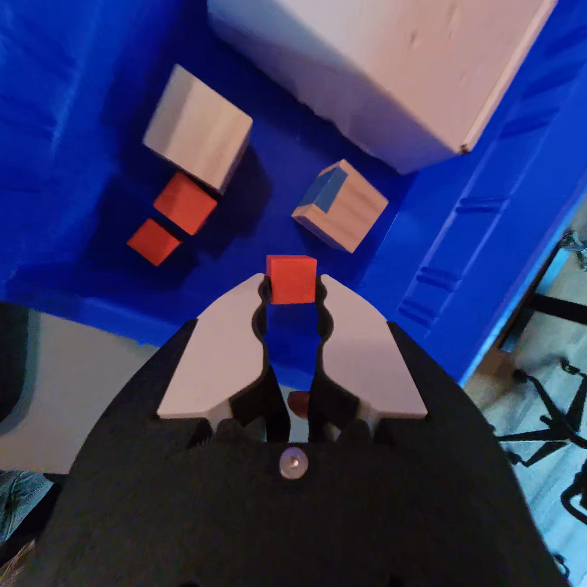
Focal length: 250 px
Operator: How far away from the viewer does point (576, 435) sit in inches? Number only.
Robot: 48.9
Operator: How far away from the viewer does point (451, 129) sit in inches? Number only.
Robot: 5.3
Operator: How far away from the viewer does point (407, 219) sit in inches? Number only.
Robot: 7.3
